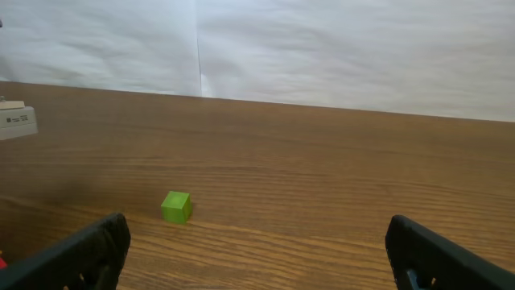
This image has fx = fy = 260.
Input: Would a 0.08 m slot accommodate the small green plastic cube widthwise? Answer yes or no.
Output: yes
